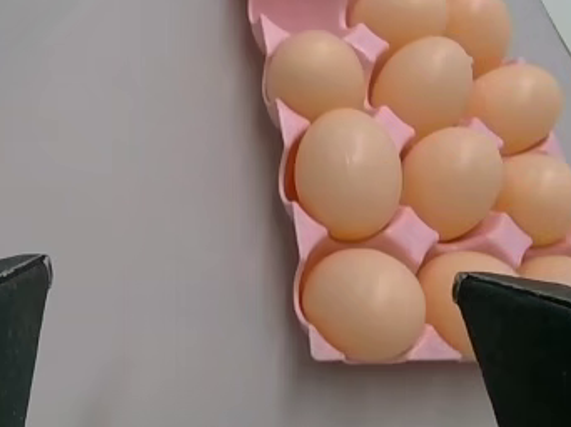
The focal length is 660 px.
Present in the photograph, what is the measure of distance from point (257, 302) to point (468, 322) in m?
0.144

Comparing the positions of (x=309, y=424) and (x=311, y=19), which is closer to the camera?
(x=309, y=424)

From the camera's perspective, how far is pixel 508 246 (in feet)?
0.864

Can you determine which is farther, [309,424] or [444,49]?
[444,49]

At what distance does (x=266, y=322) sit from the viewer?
240 mm

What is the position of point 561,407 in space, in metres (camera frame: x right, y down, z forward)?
(0.032, 0.023, 0.080)

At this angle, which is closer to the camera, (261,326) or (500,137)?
(261,326)

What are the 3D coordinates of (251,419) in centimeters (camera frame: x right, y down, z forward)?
(-1.1, 6.8, 21.7)

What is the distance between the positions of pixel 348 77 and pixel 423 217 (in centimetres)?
6.0

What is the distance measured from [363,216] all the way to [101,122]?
0.110 metres

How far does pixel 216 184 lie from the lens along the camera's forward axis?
0.869 ft

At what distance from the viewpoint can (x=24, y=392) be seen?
88 mm

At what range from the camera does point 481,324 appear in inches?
3.97

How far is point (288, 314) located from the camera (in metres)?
0.247

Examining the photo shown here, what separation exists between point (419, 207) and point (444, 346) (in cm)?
5.3

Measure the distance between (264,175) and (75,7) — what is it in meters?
0.113

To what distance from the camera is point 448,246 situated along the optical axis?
0.258 m

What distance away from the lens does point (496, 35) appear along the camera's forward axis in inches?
12.38

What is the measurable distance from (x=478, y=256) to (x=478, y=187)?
26 millimetres

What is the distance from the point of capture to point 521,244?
0.267 meters

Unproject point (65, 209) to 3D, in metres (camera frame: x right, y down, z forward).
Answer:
(-0.080, -0.002, 0.235)
